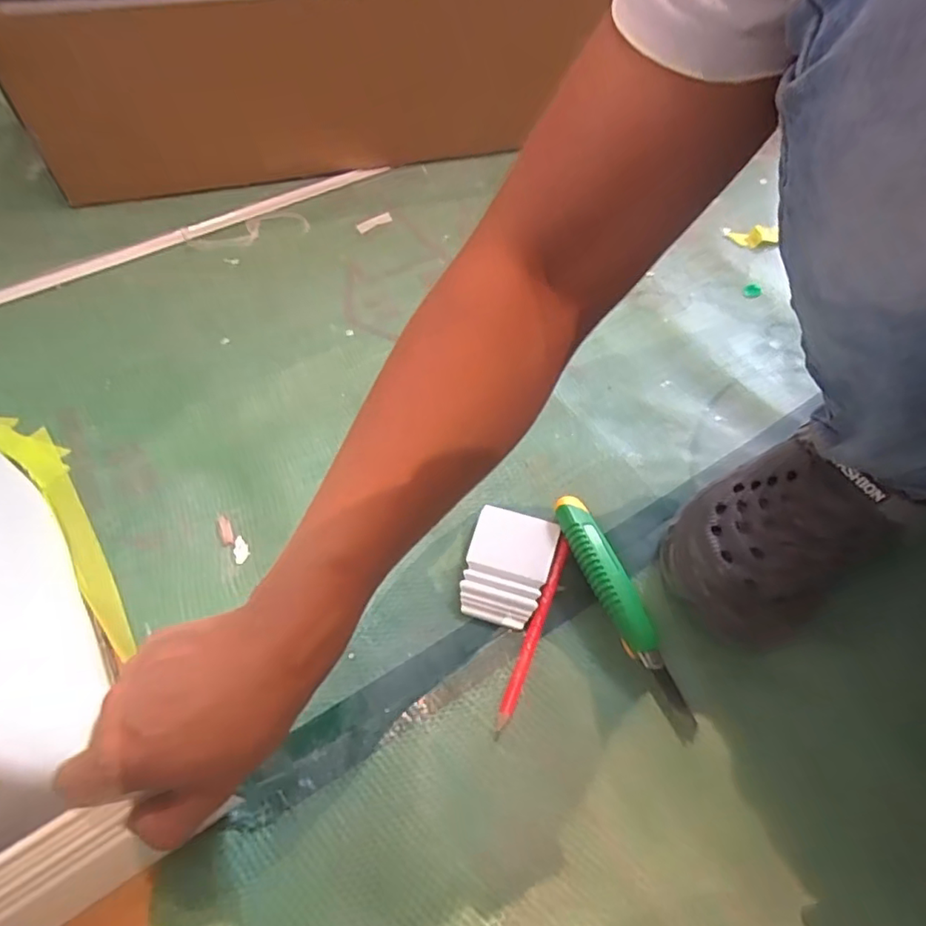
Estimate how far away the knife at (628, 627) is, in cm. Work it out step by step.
Opposite edges: (561, 497), (696, 732)
Real size across the view ≈ 21.8 cm
Apparent size = √((696 − 561)² + (732 − 497)²) = 271 px
Focal length ≈ 590 px
Depth = focal length × real size ÷ apparent size = 590 × 21.8 ÷ 271 = 47.5 cm
